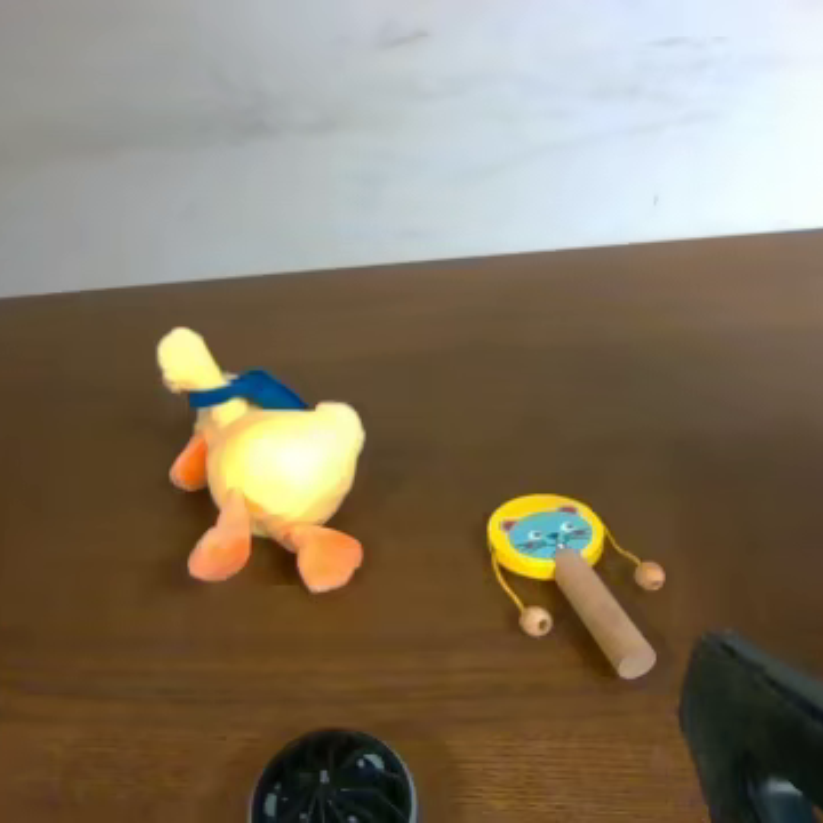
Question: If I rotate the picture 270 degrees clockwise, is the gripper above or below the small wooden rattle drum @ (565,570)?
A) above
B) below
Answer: B)

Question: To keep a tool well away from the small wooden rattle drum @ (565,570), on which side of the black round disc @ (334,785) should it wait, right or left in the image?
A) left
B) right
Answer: A)

